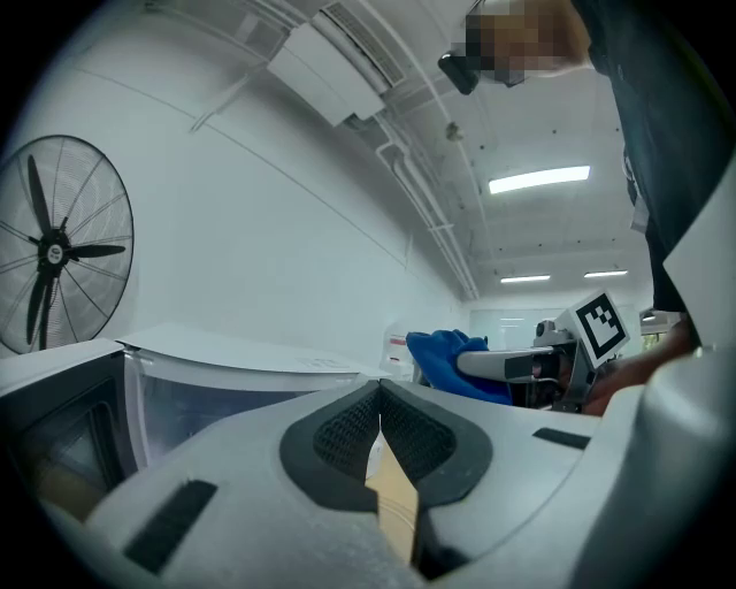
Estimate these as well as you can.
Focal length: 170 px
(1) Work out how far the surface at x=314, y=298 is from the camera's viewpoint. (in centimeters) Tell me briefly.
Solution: Roughly 132 cm from the viewpoint.
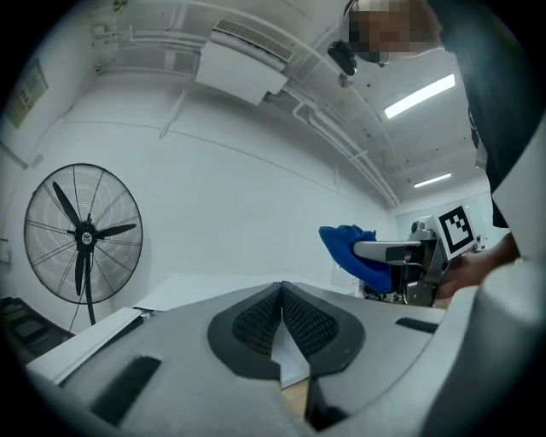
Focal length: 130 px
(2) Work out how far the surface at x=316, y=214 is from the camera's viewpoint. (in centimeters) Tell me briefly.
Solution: Roughly 175 cm from the viewpoint.
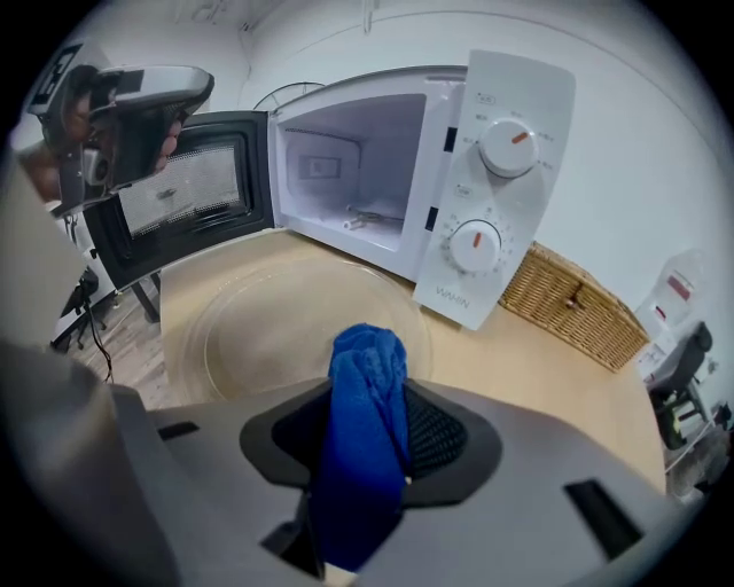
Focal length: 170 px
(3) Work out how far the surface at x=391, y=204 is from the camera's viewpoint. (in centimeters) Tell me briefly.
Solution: Roughly 45 cm from the viewpoint.
